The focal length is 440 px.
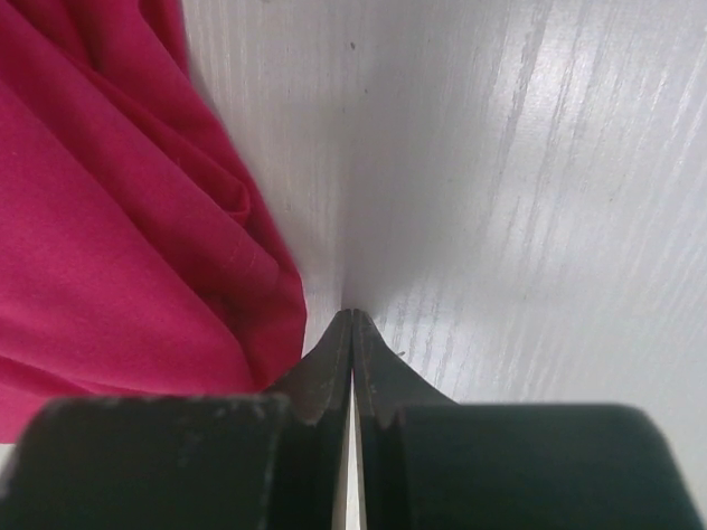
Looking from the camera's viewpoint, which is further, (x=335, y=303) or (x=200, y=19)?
(x=335, y=303)

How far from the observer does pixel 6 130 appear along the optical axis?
8.0 centimetres

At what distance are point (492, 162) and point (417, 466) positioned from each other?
0.315 feet

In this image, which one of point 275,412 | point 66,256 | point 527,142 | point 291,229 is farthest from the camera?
point 291,229

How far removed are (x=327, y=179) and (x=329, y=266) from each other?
0.094 ft

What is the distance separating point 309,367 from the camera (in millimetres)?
94

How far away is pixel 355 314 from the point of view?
14.0 cm

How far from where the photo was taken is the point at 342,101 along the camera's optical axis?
0.362ft

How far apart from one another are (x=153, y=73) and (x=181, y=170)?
24 mm

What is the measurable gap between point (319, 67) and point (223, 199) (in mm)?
44

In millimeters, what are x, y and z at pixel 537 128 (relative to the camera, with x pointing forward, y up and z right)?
(105, 33, 45)

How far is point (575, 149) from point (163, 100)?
0.102 m

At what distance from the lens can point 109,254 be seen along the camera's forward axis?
9.1cm

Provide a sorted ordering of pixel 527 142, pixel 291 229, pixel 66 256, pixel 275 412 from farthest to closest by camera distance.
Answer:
pixel 291 229 → pixel 527 142 → pixel 66 256 → pixel 275 412

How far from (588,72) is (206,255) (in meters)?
0.099

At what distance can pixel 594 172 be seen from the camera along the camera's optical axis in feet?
0.356

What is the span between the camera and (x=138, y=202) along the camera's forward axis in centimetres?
9.6

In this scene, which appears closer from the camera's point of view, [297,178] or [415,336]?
[297,178]

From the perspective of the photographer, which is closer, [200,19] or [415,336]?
[200,19]

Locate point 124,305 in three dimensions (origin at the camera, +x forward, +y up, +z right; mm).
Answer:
(93, -9, -49)

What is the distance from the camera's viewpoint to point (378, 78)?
0.106m

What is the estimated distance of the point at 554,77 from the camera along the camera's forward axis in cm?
9.9

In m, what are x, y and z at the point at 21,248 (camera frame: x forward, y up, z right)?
(0.084, 0.003, -0.064)
